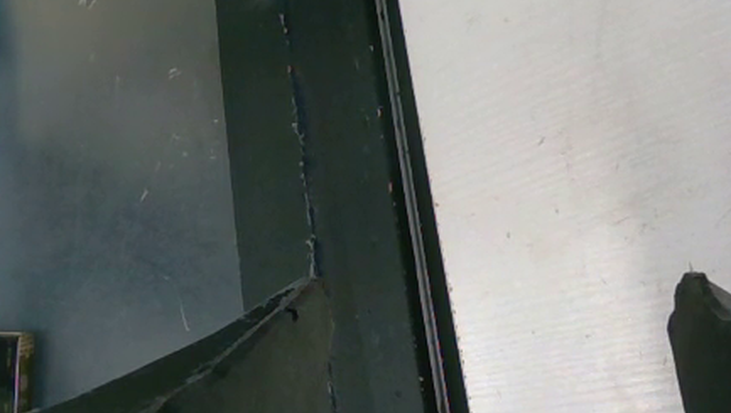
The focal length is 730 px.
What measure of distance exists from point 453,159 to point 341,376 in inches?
5.52

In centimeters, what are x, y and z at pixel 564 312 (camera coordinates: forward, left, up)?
(33.2, -9.4, -5.0)

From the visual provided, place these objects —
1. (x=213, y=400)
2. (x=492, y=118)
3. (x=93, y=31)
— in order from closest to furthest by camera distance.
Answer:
(x=213, y=400) < (x=492, y=118) < (x=93, y=31)

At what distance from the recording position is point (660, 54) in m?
0.310

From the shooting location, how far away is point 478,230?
368 mm

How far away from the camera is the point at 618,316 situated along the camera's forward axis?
313 millimetres

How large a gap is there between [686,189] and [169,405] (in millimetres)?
265

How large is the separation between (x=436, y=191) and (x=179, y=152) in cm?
23.0

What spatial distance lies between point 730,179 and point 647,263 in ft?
0.169

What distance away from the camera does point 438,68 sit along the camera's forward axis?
39.5cm

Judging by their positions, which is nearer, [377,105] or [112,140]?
[377,105]

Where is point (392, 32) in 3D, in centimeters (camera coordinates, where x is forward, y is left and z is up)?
(42.3, -1.7, 10.0)

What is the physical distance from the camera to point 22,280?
677mm

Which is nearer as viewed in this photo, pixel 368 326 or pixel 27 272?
pixel 368 326

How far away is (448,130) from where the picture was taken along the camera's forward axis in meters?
0.387

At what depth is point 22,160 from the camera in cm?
69.6

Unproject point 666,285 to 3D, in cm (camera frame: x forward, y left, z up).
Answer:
(30.0, -13.1, -3.5)

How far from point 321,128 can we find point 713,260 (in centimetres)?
24.6

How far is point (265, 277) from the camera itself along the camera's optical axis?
1.540ft

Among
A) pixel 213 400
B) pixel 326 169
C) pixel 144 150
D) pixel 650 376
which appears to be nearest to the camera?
pixel 213 400

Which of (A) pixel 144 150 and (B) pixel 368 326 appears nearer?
(B) pixel 368 326

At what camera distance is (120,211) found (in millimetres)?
588

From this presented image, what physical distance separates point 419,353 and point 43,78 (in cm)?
46.2
